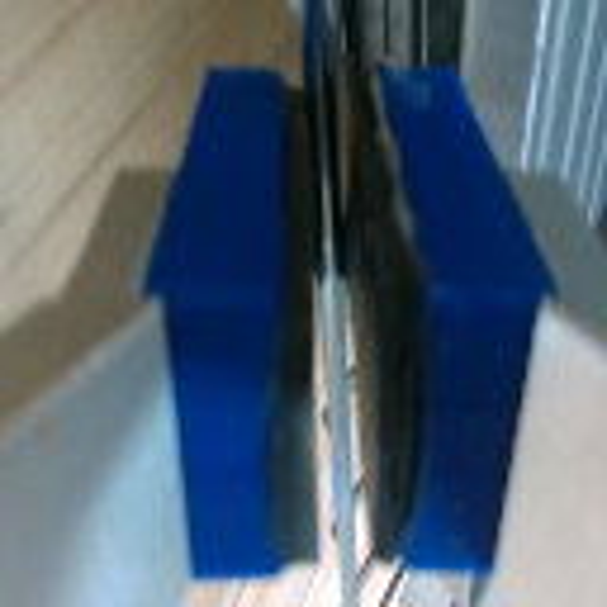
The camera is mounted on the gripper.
The point at (40, 101) has a depth from the camera of 128 mm.
The picture puts the point at (116, 54) at a depth of 143 mm.
In this image, the depth of the point at (35, 97) is roughly 127 mm.
Measured in 3D, the distance from the point at (106, 26) to the point at (40, 101) is 23 mm.
